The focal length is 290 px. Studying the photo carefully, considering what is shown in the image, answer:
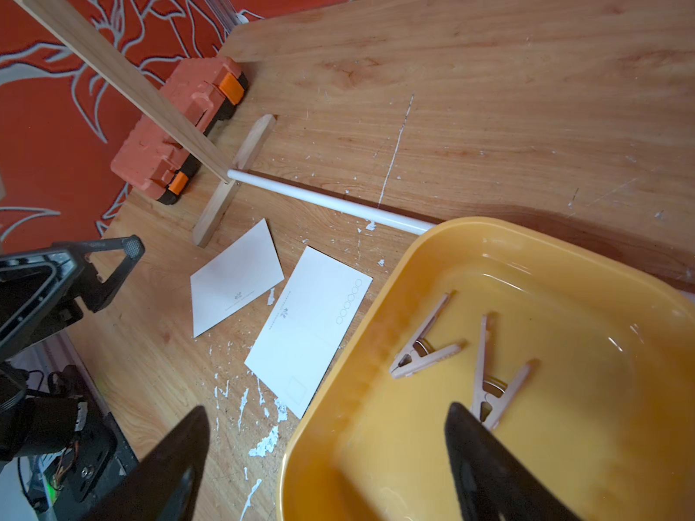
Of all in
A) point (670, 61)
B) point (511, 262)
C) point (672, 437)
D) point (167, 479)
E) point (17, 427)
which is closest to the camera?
point (167, 479)

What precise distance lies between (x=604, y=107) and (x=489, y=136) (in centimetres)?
9.0

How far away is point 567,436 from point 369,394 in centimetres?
13.4

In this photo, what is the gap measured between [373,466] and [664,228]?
0.891ft

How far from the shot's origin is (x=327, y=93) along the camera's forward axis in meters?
0.437

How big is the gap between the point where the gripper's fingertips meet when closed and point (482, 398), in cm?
16.4

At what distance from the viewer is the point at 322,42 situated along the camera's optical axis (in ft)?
1.613

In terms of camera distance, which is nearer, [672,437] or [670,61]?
[672,437]

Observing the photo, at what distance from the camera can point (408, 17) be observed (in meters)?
0.423

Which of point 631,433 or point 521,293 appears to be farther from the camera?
point 521,293

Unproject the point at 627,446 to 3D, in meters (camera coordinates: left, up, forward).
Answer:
(-0.165, -0.102, 0.187)

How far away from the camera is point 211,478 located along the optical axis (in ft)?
0.955

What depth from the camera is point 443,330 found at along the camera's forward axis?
25.4 centimetres

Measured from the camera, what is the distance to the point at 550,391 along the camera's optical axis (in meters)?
0.213

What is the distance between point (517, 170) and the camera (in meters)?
0.282

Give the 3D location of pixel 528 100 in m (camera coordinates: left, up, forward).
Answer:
(-0.181, 0.151, 0.302)

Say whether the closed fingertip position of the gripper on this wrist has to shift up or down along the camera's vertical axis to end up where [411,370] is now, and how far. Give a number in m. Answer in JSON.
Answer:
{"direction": "down", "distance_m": 0.034}

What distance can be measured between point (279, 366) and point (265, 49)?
1.882 ft

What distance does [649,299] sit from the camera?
16.8cm

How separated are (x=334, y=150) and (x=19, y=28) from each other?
0.573 metres

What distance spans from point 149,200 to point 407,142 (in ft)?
1.626

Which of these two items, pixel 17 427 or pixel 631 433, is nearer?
pixel 631 433

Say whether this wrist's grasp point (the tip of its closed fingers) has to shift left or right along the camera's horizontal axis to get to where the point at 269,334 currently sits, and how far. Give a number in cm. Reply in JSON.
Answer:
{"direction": "left", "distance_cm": 8.4}

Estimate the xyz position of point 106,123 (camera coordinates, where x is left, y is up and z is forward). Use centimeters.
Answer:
(50.1, 26.4, 56.7)

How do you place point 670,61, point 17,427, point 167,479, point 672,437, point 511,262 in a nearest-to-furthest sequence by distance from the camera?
point 167,479 < point 672,437 < point 511,262 < point 670,61 < point 17,427

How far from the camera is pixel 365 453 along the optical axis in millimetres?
244

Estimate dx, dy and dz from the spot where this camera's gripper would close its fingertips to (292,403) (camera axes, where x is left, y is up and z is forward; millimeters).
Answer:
(49, -81, 189)
